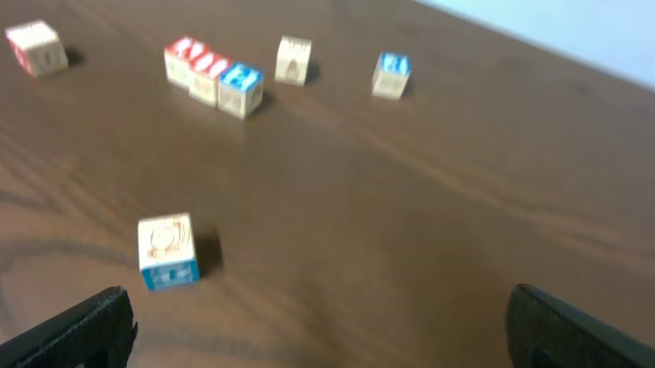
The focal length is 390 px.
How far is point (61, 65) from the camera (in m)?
0.345
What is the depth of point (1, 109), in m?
0.303
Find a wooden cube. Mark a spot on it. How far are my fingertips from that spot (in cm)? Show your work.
Where the fingertips would meet: at (312, 316), depth ≈ 9.5 cm
Wooden cube: at (33, 38), depth ≈ 32.0 cm
Ahead = object depth - fingertip depth = 32.0 - 9.5 = 22.5 cm
Right of the fingertips ≈ -23.4 cm
Down from the fingertips ≈ -14.9 cm
Total distance = sqrt(ahead^2 + right^2 + down^2) = sqrt(22.5^2 + (-23.4)^2 + (-14.9)^2) = 35.7 cm
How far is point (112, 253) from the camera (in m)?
0.243
